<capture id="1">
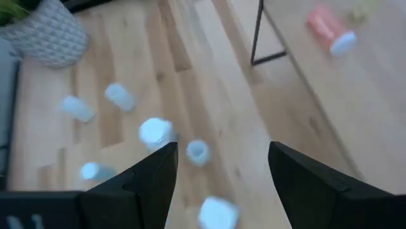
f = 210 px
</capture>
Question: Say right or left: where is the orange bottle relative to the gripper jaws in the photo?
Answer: right

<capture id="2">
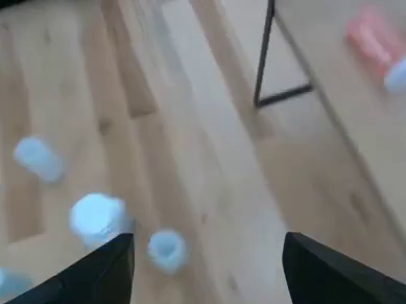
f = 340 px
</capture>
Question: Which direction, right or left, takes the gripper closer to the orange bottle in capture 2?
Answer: right

